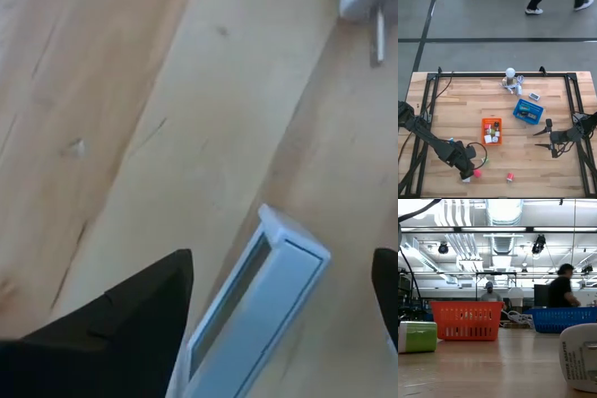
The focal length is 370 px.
to reach the white plug at (397, 8) the gripper should move how much each direction in its frame
[m]
right: 0.031 m; up: 0.071 m; forward: 0.020 m
